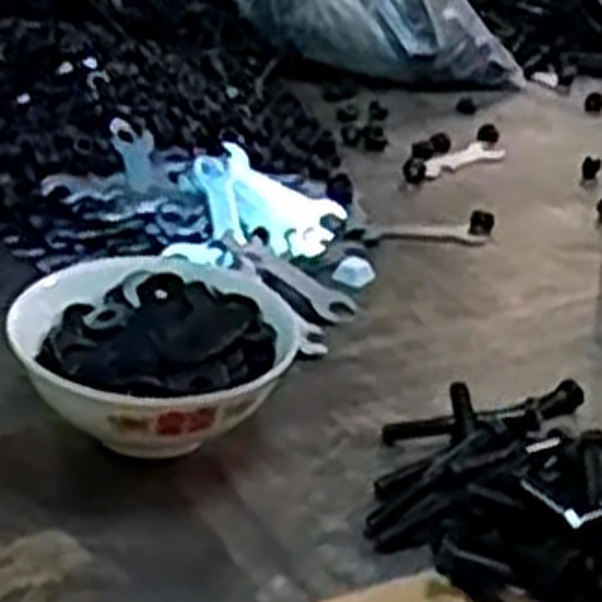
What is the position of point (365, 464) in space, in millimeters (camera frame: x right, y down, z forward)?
(33, 82, 686)

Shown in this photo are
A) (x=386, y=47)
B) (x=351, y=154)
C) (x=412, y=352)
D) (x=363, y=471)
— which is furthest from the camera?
(x=386, y=47)

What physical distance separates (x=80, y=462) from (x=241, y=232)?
23.8cm

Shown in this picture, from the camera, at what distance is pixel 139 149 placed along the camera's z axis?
92.4 centimetres

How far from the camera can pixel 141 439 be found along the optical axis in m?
0.640

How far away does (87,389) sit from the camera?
630mm

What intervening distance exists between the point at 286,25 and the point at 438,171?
250mm

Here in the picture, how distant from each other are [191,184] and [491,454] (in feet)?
1.113

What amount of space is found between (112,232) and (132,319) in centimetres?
19.8

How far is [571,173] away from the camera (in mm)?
1065

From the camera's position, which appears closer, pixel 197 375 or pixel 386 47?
pixel 197 375

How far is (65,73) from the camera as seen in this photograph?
1.037m

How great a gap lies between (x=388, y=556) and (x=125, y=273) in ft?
0.713

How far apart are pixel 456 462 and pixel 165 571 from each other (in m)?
0.144

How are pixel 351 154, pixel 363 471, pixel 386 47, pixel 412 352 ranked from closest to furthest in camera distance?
1. pixel 363 471
2. pixel 412 352
3. pixel 351 154
4. pixel 386 47

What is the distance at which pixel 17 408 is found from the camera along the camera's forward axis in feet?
2.320

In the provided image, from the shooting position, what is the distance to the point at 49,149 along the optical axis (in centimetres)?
95.6

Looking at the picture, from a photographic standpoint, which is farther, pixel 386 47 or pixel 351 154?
pixel 386 47

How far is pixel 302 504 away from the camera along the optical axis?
65.0cm

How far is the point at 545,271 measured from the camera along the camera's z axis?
0.898 meters

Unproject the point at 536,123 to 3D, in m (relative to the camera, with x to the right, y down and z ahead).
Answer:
(0.201, -0.152, 1.160)

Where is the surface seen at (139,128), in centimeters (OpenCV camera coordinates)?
(-11.1, -11.9, 94.3)

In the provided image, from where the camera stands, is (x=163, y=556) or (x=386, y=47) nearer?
(x=163, y=556)
